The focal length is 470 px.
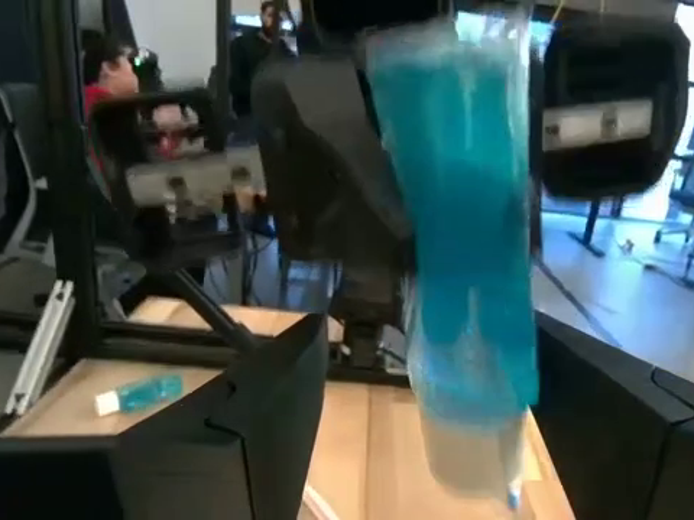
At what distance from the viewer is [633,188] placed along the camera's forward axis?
0.518 feet

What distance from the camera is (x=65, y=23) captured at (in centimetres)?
51.0

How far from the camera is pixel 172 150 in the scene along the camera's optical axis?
15.7 cm

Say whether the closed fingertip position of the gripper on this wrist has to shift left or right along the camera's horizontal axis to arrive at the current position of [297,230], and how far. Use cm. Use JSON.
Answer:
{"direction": "left", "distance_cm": 3.4}

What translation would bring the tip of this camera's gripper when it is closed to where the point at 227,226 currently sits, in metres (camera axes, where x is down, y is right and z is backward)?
(-0.030, -0.061, -0.061)

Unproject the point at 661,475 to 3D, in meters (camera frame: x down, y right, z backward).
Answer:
(0.028, 0.041, -0.058)

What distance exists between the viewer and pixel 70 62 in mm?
524

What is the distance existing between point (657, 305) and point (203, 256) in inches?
140.30

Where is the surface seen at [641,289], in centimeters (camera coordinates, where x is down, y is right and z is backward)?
(21.7, 215.1, -326.3)

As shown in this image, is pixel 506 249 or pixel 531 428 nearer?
pixel 506 249

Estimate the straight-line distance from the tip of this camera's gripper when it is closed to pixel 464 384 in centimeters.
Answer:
2.5

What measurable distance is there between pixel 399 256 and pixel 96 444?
0.197 feet

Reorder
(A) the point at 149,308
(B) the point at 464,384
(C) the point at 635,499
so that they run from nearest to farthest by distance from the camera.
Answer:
1. (C) the point at 635,499
2. (B) the point at 464,384
3. (A) the point at 149,308

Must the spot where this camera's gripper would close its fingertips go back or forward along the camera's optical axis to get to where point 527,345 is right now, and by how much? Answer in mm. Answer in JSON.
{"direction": "back", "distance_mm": 27}

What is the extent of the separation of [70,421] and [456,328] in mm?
566

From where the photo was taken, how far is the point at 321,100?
0.121 metres

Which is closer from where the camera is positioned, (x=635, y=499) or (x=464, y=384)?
(x=635, y=499)

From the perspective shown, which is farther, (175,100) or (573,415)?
(175,100)

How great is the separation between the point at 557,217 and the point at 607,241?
644 millimetres

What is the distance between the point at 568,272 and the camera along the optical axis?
11.411ft

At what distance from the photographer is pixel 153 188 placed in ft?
0.497

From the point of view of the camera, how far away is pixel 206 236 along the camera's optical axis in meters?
0.168

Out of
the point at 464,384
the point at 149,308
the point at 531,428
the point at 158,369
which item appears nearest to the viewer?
the point at 464,384

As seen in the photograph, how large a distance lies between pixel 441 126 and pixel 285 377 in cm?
4.5

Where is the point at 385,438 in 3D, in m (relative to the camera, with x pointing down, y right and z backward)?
(0.201, 0.044, -0.531)

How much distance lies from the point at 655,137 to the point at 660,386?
0.396 ft

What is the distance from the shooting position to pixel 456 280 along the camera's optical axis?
3.11 inches
